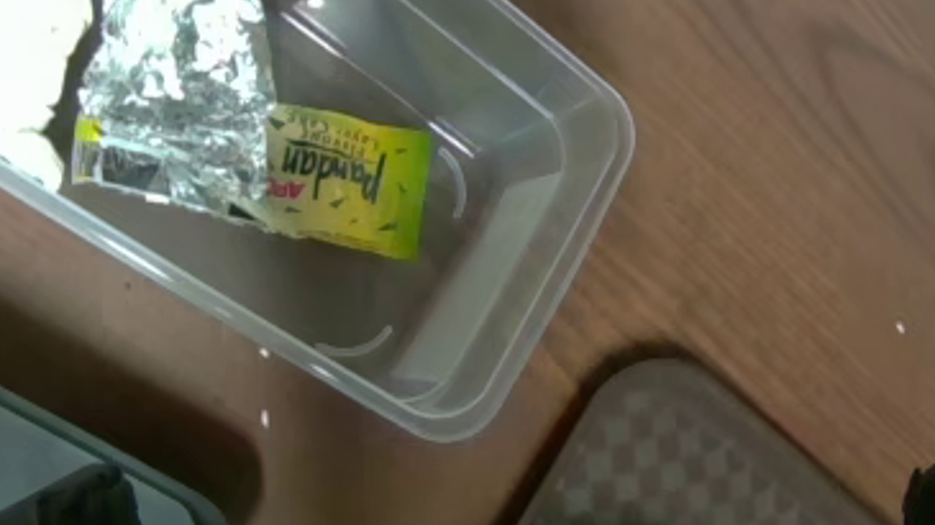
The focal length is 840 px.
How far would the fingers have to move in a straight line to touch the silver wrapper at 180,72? Approximately 9.8in.
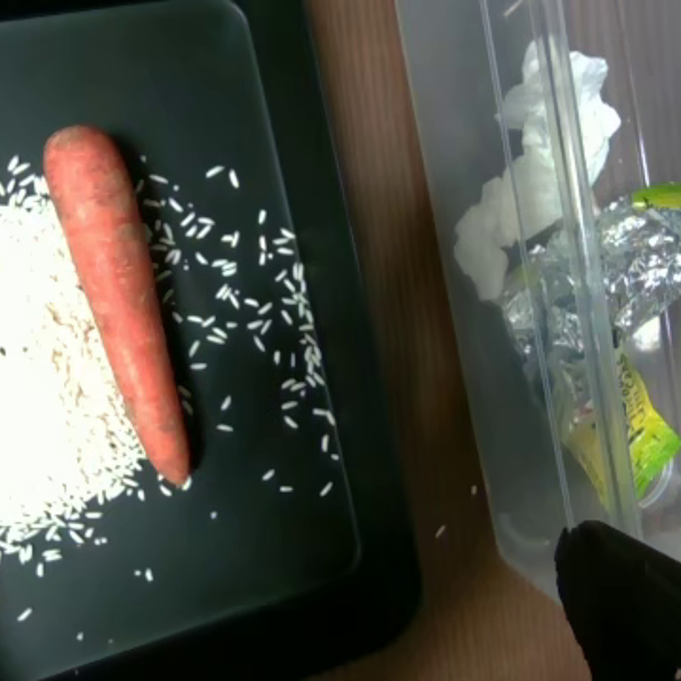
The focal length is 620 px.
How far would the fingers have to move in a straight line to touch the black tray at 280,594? Approximately 7.4in.
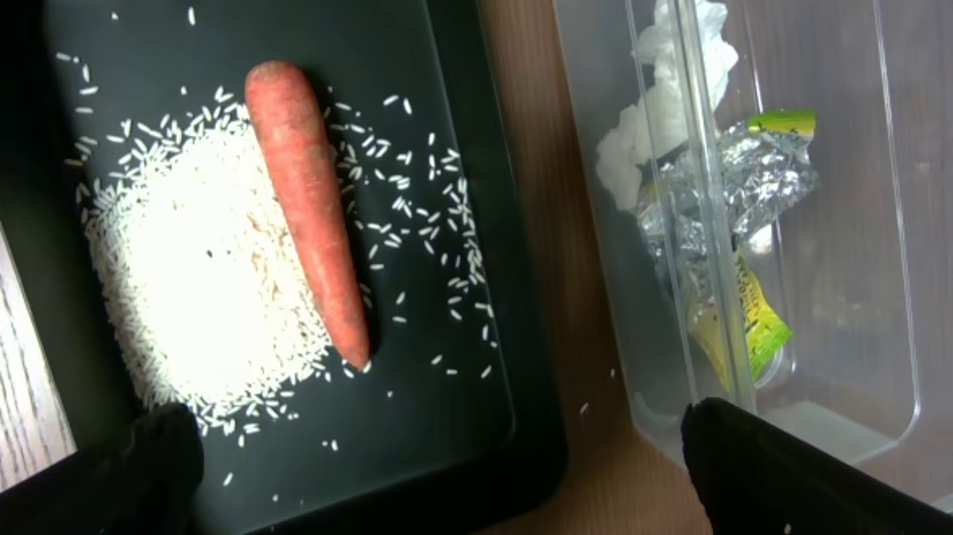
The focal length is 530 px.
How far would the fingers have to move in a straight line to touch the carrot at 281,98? Approximately 6.5in.
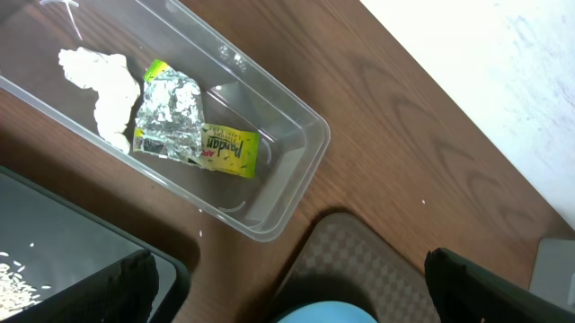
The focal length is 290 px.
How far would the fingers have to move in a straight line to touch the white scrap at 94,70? Approximately 11.1in.
